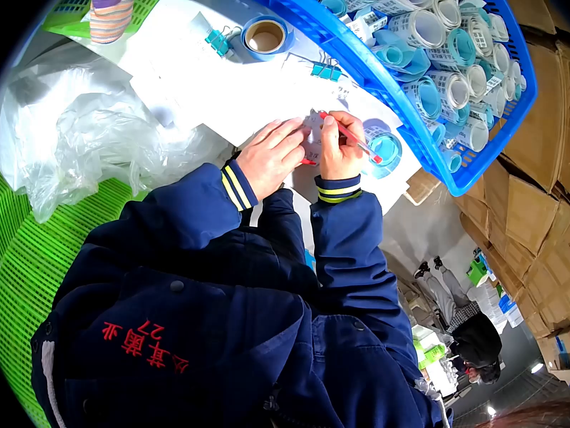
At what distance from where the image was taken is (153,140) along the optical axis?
375 millimetres

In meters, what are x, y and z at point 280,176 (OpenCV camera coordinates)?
(-0.006, -0.051, 0.292)

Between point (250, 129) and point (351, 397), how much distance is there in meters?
0.36

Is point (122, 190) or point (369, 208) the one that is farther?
point (122, 190)

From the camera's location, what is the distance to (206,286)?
0.20m

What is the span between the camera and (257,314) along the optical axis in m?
0.18

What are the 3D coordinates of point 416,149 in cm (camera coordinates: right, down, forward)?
(24.6, -12.7, 35.0)

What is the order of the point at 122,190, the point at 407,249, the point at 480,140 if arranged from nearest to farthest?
the point at 480,140 < the point at 122,190 < the point at 407,249

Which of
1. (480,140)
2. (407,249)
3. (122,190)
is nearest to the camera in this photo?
(480,140)

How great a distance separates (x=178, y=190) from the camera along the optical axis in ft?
0.84

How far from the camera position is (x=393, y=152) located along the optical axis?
320mm

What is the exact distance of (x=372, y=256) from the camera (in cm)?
30.0

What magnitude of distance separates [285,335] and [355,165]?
0.726 ft

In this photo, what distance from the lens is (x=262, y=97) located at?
0.947 feet

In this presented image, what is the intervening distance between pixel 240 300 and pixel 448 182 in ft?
1.17

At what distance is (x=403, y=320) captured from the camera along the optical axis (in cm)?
26.8

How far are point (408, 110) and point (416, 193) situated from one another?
0.78 m

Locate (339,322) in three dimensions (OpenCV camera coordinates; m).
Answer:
(0.060, 0.122, 0.220)

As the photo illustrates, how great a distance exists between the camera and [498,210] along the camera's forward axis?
0.69 metres

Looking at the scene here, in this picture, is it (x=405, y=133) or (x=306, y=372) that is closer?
(x=306, y=372)

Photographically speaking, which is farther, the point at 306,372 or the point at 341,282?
the point at 341,282

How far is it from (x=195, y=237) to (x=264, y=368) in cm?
19.5

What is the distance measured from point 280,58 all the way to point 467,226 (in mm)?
2141
